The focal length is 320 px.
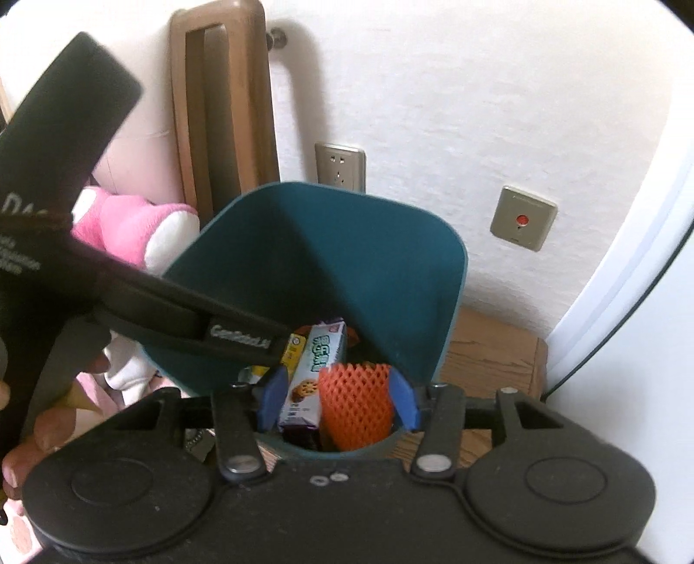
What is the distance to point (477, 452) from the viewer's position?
0.38 meters

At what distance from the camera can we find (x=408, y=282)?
331 millimetres

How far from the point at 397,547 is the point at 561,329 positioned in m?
0.57

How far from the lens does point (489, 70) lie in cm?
27.0

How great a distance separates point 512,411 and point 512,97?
1.225 ft

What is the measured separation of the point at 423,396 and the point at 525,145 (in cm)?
37.4

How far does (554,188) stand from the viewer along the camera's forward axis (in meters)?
0.33

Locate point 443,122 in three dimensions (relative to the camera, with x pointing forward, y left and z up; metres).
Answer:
(0.349, -0.136, 0.228)

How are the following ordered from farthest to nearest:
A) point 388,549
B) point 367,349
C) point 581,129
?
point 367,349, point 581,129, point 388,549

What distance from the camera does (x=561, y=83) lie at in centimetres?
23.3

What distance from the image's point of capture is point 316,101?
0.41m

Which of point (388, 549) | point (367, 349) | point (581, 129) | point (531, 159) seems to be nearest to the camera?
point (388, 549)

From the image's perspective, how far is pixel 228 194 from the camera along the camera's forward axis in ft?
1.85

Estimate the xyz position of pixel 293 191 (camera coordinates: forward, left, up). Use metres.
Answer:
(0.315, 0.046, 0.112)

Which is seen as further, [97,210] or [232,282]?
[97,210]

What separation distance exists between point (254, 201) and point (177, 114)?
0.28m

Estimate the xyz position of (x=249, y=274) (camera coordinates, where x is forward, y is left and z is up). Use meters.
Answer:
(0.339, 0.096, 0.028)

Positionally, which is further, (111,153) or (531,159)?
(111,153)

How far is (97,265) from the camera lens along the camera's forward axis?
83mm

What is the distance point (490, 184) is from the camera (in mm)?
380

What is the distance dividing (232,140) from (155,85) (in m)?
0.17

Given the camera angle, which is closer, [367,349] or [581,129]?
[581,129]

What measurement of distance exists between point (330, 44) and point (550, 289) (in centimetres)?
49.4
